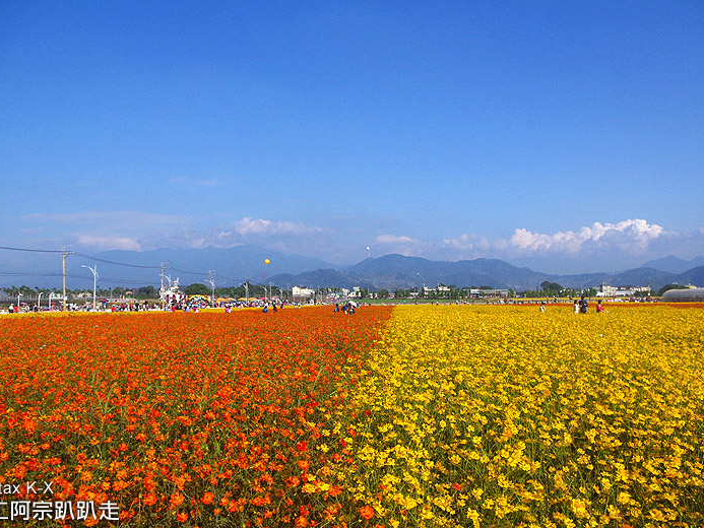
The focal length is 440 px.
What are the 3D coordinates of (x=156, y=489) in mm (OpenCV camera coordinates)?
(-1725, 2006, 3915)

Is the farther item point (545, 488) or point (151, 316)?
point (151, 316)

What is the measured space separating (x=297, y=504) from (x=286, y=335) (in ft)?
32.0

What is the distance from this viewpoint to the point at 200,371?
7.94 m

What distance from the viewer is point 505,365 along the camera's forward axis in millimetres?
8120

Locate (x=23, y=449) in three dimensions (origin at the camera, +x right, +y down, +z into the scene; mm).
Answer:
(-3017, 1711, 4074)

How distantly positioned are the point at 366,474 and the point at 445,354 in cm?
553

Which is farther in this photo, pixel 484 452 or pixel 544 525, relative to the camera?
pixel 484 452

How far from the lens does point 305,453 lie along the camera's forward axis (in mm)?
4354

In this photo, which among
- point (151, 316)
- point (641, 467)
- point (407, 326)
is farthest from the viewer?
point (151, 316)

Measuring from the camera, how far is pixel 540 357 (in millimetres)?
8547

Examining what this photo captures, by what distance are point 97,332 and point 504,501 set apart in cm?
1471

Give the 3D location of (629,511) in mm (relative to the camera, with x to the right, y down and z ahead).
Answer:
(2173, 1944, 3456)

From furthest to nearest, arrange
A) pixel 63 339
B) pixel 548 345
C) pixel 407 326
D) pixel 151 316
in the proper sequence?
pixel 151 316
pixel 407 326
pixel 63 339
pixel 548 345

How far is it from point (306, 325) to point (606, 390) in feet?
38.6

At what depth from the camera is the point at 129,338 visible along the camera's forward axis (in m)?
12.9

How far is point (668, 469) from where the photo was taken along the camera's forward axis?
3643 mm

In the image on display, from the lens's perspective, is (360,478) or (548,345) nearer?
(360,478)

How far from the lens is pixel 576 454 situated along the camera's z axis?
4.70 m

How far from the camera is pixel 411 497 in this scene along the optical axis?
3.61 m

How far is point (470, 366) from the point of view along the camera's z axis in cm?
794

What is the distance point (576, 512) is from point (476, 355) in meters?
5.87

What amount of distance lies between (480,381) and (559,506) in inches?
112
